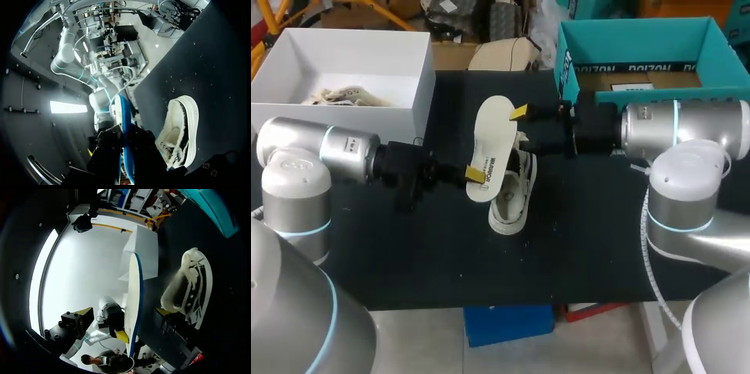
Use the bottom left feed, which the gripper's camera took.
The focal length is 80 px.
Query: Estimate depth: the insole at (134, 300). Measure in m.
Result: 0.13 m
Query: How far away does the shoe at (191, 289) sit from the point where this was shot (m)?
Result: 0.12 m
Query: Tell me the distance from the viewpoint to the surface at (117, 295). Measure in m.
Result: 1.56 m
Query: Find the depth of the surface at (186, 277). Measure in m.
Result: 0.15 m
Query: If I'm looking through this camera, how far away is the surface at (133, 223) (m)?
Result: 1.74 m
Query: Estimate the distance between the camera and the surface at (106, 269). Measure in m.
Result: 1.58 m
Query: Estimate how far from the lens the surface at (107, 216) is. Measure in m.
Result: 1.59 m
Query: Work out how far the surface at (78, 307) is from the camera's viewpoint. Measure in m.
Result: 1.39 m
